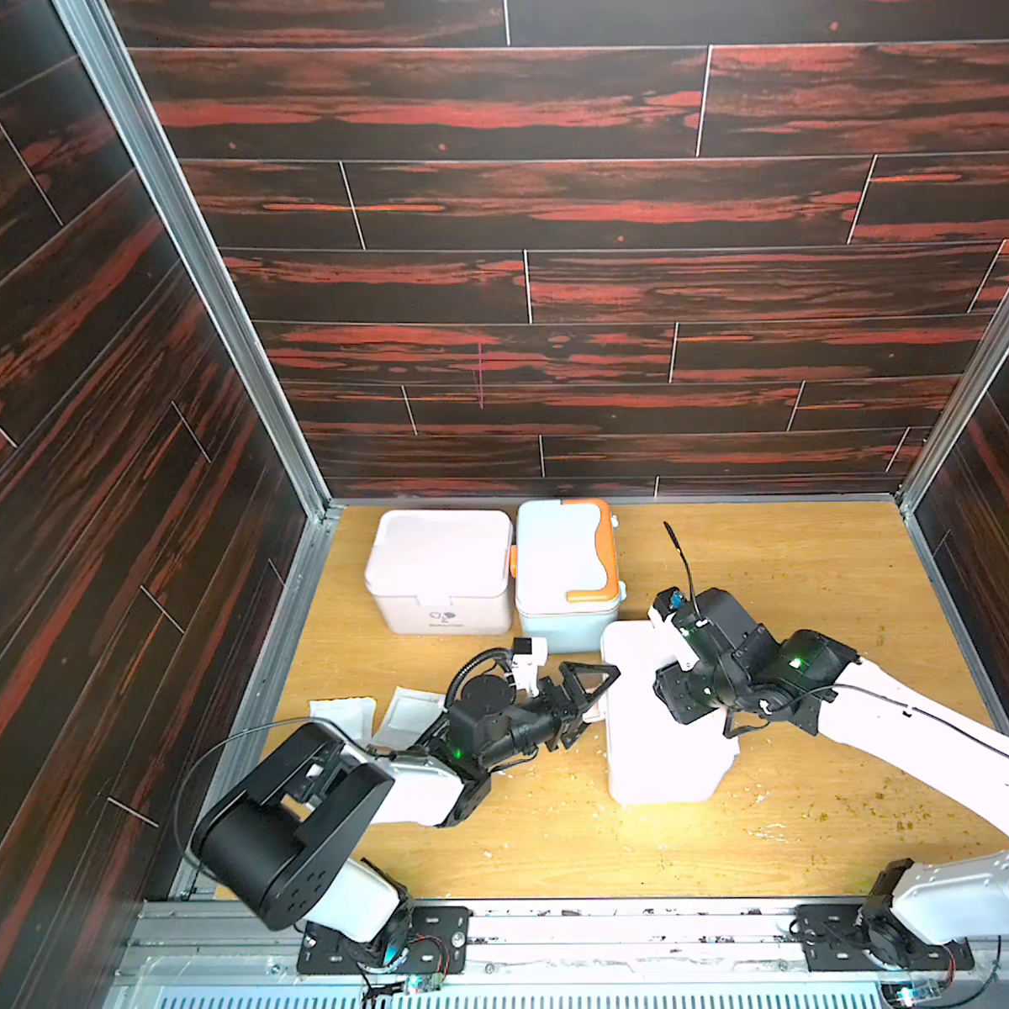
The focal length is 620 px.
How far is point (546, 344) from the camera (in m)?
0.973
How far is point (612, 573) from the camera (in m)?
0.922
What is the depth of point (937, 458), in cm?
115.7
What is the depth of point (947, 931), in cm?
59.6
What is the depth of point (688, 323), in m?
0.948
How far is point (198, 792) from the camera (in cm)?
89.6
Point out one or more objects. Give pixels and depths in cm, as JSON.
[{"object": "pink medicine chest box", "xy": [430, 573], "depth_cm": 93.1}]
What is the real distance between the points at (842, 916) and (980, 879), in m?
0.280
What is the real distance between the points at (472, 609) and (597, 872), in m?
0.417
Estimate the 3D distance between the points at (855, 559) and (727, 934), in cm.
67.6
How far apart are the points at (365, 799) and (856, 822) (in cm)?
68.3
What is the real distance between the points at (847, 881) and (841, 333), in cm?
79.1
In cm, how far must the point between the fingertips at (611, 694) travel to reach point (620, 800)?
15.6
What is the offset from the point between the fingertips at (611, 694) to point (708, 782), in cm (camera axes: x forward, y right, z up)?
-1.4, 12.7, -11.4
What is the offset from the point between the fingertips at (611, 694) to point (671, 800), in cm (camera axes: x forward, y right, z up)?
2.9, 8.4, -15.4
